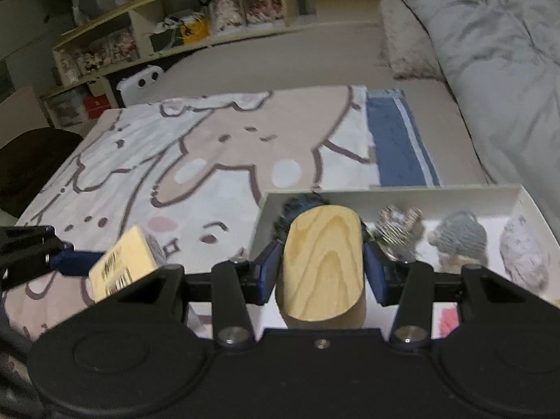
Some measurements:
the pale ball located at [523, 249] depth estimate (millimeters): 251
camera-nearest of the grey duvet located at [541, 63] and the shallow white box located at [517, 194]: shallow white box
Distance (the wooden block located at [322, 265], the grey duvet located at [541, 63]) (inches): 20.9
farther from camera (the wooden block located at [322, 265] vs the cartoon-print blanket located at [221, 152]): cartoon-print blanket
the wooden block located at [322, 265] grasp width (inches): 1.4
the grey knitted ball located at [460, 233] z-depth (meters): 0.267
